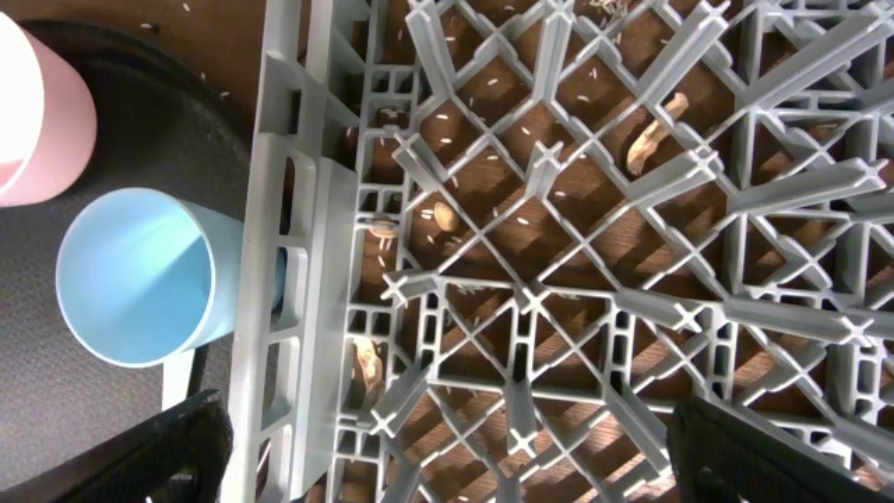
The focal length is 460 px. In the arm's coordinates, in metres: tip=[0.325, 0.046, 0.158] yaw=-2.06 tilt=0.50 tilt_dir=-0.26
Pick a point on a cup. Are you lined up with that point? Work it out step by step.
Cup: at (150, 250)
Spot straight below the gripper: (477, 333)
Gap right in the picture ≈ -0.168 m
Gap up in the picture ≈ 0.042 m
Picture right, in the arm's axes = (cos(yaw), sin(yaw)) = (cos(-2.06), sin(-2.06)) = (-0.470, -0.883)
Picture up, in the arm's axes = (-sin(yaw), cos(yaw)) = (0.883, -0.470)
Move = gap right × picture right + gap up × picture up = -0.168 × (-0.470, -0.883) + 0.042 × (0.883, -0.470) = (0.116, 0.129) m
New position = tip + move = (0.325, 0.046) + (0.116, 0.129) = (0.441, 0.175) m
Length of the move = √(0.116² + 0.129²) = 0.173 m
Lined up (within 0.02 m)? 0.173 ≥ 0.02, so no
